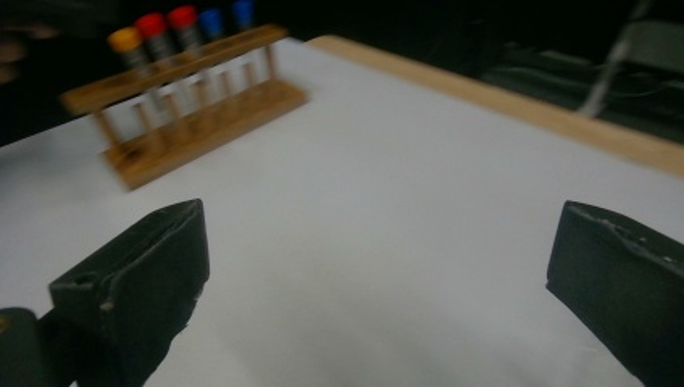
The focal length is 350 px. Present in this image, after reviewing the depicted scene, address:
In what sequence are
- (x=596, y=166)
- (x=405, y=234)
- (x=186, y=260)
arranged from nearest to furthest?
(x=186, y=260), (x=405, y=234), (x=596, y=166)

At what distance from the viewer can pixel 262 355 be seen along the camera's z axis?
0.23 metres

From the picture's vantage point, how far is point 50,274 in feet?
0.92

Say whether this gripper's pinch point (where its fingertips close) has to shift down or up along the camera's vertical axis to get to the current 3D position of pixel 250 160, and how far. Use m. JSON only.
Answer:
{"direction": "up", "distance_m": 0.042}

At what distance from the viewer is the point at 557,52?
1901 mm

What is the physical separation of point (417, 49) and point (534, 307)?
4.852 feet

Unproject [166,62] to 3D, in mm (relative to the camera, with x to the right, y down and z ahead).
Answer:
(-177, -133, 354)

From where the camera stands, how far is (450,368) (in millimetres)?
218

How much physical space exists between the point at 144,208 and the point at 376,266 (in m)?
0.23

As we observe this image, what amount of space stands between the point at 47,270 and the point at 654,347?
37.0cm

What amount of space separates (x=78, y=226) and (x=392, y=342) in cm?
29.5

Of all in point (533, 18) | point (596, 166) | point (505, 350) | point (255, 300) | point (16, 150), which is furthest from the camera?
point (533, 18)

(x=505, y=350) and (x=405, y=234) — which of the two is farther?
(x=405, y=234)

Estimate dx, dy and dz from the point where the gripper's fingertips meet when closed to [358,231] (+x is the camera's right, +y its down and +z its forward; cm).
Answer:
(0.6, 2.6, 18.8)

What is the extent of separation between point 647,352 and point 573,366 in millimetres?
190

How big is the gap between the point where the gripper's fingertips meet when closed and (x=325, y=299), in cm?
16.1

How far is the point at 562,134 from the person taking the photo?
1.393ft

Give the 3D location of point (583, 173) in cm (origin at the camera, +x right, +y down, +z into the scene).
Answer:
(23.8, -2.0, 34.4)

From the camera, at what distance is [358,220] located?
311mm

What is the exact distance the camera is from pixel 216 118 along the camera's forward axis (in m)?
0.41

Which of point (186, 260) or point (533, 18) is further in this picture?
point (533, 18)

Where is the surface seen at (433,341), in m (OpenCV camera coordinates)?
(0.060, 0.098, 0.231)

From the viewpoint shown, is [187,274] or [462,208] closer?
[187,274]

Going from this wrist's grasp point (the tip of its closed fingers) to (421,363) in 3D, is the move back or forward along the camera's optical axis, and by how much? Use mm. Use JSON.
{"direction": "forward", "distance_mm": 109}

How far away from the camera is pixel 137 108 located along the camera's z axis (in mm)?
332

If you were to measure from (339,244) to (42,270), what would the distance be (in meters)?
0.24

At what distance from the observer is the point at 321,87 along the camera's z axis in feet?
1.61
